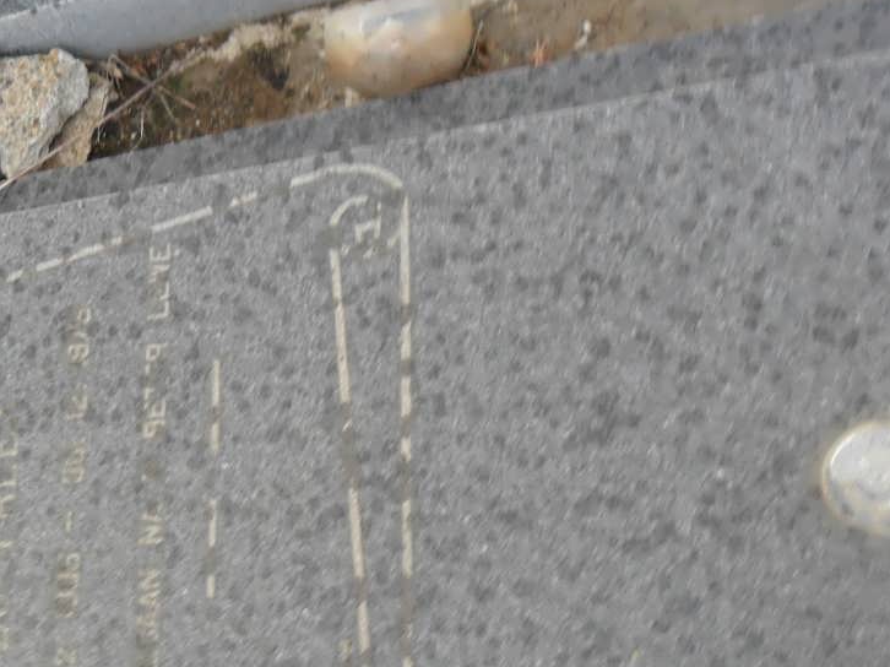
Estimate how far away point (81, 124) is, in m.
1.567
